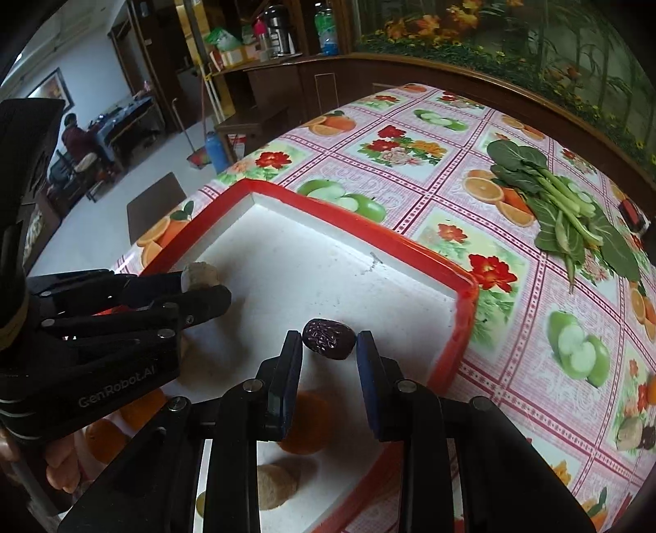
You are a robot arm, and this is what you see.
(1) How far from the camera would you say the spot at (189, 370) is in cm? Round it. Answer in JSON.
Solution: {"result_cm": 14}
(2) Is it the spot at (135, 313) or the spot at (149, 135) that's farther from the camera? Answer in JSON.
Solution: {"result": "spot at (149, 135)"}
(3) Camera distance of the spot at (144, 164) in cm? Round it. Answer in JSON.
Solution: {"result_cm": 221}
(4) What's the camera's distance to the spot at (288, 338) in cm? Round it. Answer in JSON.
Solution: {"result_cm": 11}
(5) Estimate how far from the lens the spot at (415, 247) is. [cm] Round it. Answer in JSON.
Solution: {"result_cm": 14}
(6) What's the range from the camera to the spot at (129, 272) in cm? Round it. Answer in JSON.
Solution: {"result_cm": 19}
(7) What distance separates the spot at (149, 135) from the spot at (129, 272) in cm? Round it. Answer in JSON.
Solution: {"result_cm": 395}
